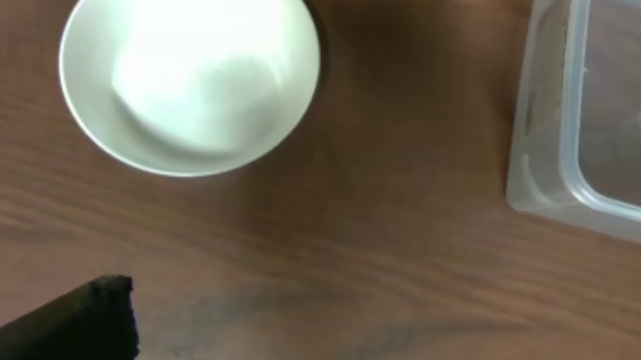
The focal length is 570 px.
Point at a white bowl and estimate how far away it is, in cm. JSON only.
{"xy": [189, 44], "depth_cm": 31.3}
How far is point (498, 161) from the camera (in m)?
0.338
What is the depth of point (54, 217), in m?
0.280
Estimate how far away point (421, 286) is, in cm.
30.7
